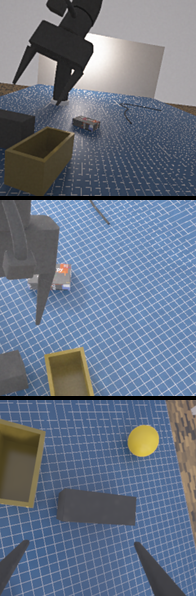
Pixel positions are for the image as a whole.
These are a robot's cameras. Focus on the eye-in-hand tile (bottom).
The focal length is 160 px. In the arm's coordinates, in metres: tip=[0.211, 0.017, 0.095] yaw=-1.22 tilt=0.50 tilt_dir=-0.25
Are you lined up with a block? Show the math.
Block: pixel (95, 508)
Where the gripper would land: (64, 530)
Error right in the picture: about 0.031 m
Error up in the picture: about 0.038 m
Picture right, in the arm's axes = (cos(yaw), sin(yaw)) = (cos(-1.22), sin(-1.22)) = (0.344, -0.939)
Picture up, in the arm's axes = (-sin(yaw), cos(yaw)) = (0.939, 0.344)
Move = error right * picture right + error up * picture up = 0.031 * (0.344, -0.939) + 0.038 * (0.939, 0.344) = (0.046, -0.016) m
Target = tip + move = (0.211, 0.017) + (0.046, -0.016) = (0.257, 0.001) m
Distance to move = sqrt(0.046^2 + (-0.016)^2) = 0.049 m
Lined up (within 0.02 m)? 0.049 >= 0.02, so no
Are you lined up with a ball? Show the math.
Ball: pixel (143, 440)
Where the gripper would land: (64, 530)
Error right in the picture: about 0.121 m
Error up in the picture: about 0.155 m
Picture right, in the arm's axes = (cos(yaw), sin(yaw)) = (cos(-1.22), sin(-1.22)) = (0.344, -0.939)
Picture up, in the arm's axes = (-sin(yaw), cos(yaw)) = (0.939, 0.344)
Move = error right * picture right + error up * picture up = 0.121 * (0.344, -0.939) + 0.155 * (0.939, 0.344) = (0.187, -0.060) m
Target = tip + move = (0.211, 0.017) + (0.187, -0.060) = (0.398, -0.043) m
Distance to move = sqrt(0.187^2 + (-0.060)^2) = 0.196 m
Lined up (within 0.02 m)? 0.196 >= 0.02, so no
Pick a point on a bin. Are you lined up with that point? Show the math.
Bin: pixel (10, 464)
Where the gripper would land: (64, 530)
Error right in the picture: about -0.087 m
Error up in the picture: about 0.102 m
Picture right, in the arm's axes = (cos(yaw), sin(yaw)) = (cos(-1.22), sin(-1.22)) = (0.344, -0.939)
Picture up, in the arm's axes = (-sin(yaw), cos(yaw)) = (0.939, 0.344)
Move = error right * picture right + error up * picture up = -0.087 * (0.344, -0.939) + 0.102 * (0.939, 0.344) = (0.066, 0.117) m
Target = tip + move = (0.211, 0.017) + (0.066, 0.117) = (0.277, 0.134) m
Distance to move = sqrt(0.066^2 + 0.117^2) = 0.134 m
Lined up (within 0.02 m)? 0.134 >= 0.02, so no
